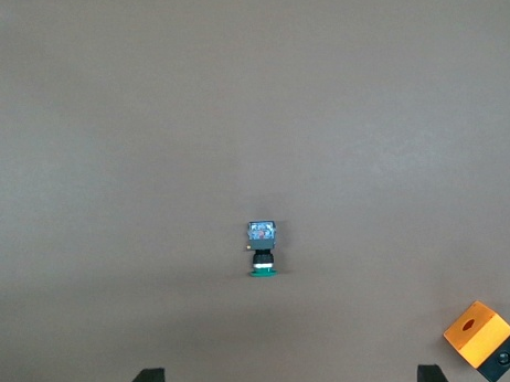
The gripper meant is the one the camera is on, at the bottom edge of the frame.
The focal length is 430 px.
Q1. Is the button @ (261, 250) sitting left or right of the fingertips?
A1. left

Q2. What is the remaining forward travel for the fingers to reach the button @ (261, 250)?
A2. 431mm

